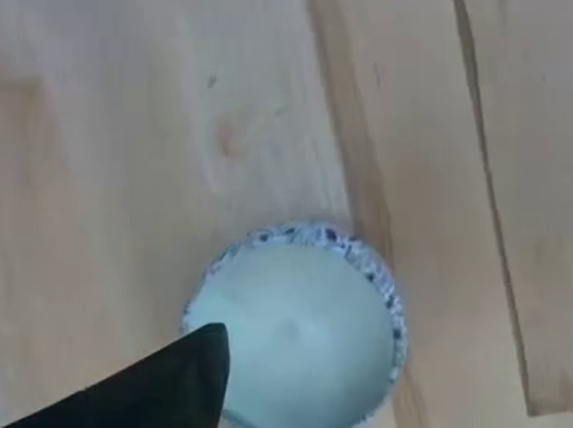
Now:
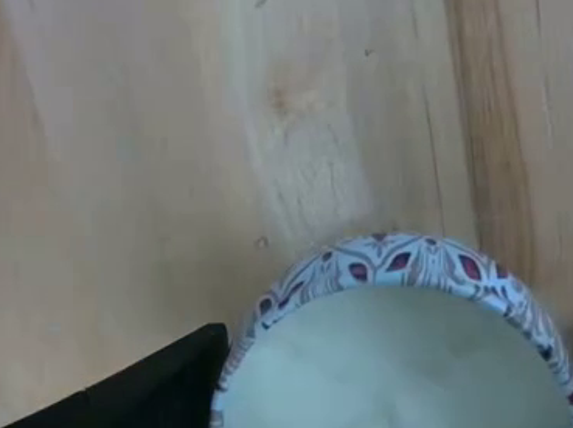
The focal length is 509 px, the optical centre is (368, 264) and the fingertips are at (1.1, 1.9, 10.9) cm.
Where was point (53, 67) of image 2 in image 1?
[79, 129]
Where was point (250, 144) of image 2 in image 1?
[207, 173]
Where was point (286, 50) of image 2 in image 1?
[226, 114]
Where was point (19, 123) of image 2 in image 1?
[56, 165]
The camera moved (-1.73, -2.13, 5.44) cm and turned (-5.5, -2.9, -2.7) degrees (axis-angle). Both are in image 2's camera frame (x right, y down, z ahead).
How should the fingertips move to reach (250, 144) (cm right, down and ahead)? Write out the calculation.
Same point in image 1: (207, 173)
Lens distortion: small
Corrected for the turn = (207, 173) rotated by (5.5, 2.9, 2.7) degrees = (237, 116)
Disparity in y = 116 − 144 = -28 px
Pixels from centre = 116 − 264 = -148 px
Depth = (focal length × move down − pixels from centre × move ahead) / disparity = (509 × (-2.13) − (-148) × 5.44) / (-28) = (-1084.17 − (-805.12)) / (-28) = -279.05 / (-28) = 10.0 cm
Right of the camera = (x − centre x) × depth / focal length = (250 − 368) × 10.0 / 509 = -2.3 cm
Down from the camera = (y − centre y) × depth / focal length = (144 − 264) × 10.0 / 509 = -2.4 cm
Offset = (right, down, depth) − fingertips = (-2.3, -2.4, 10.0) − (1.1, 1.9, 10.9) = (-3.4, -4.3, -0.9) cm
Would closing now pinch that exact spot? no
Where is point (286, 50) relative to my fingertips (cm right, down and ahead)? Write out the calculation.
Same point in image 1: (226, 114)
Lens distortion: small, but there's too little parallax to triangulate reliably
Depth ≈ 9.6 cm
Right of the camera = (x − centre x) × depth / focal length = (286 − 368) × 9.6 / 509 = -1.5 cm
Down from the camera = (y − centre y) × depth / focal length = (50 − 264) × 9.6 / 509 = -4.0 cm
Offset = (right, down, depth) − fingertips = (-1.5, -4.0, 9.6) − (1.1, 1.9, 10.9) = (-2.6, -5.9, -1.3) cm
Would closing now pinch that exact spot? no
